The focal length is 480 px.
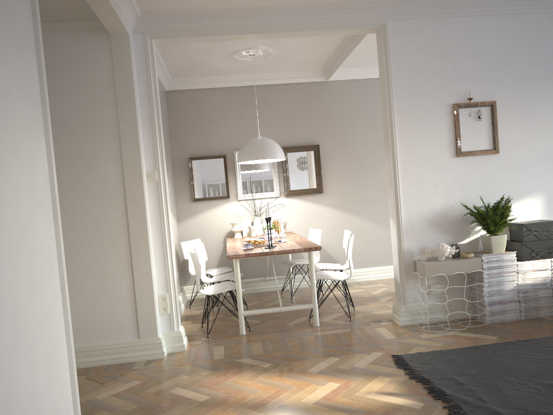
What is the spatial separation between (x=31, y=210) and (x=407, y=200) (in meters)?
3.29

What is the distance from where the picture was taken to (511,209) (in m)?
4.10

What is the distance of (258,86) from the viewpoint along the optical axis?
6173mm

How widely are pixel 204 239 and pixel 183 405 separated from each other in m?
3.34

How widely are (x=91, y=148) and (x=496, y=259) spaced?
346 cm

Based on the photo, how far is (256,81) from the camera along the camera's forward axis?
20.1ft

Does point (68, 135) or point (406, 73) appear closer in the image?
point (68, 135)

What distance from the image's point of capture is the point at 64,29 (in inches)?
147

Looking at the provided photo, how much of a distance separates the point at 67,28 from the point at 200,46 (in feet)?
4.56

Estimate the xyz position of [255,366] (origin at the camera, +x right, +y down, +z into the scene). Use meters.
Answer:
(-0.15, 1.11, 3.53)

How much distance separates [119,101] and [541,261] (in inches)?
148

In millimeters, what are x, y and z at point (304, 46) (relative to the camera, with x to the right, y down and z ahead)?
(300, -1788, 5073)

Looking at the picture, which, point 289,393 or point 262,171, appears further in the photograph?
point 262,171

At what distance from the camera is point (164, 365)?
146 inches

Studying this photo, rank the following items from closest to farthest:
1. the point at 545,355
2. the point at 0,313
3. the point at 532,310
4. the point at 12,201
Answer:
the point at 0,313 < the point at 12,201 < the point at 545,355 < the point at 532,310

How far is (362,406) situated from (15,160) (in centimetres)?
220

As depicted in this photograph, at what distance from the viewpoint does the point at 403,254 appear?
4.23m

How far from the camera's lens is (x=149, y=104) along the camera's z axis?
397 centimetres

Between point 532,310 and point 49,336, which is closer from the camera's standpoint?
point 49,336

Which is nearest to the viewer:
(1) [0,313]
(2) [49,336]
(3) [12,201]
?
(1) [0,313]

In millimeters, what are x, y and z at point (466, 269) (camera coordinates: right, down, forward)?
(1576, 451, 3976)

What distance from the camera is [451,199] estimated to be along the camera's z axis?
14.0 feet

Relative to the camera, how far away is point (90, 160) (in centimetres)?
381
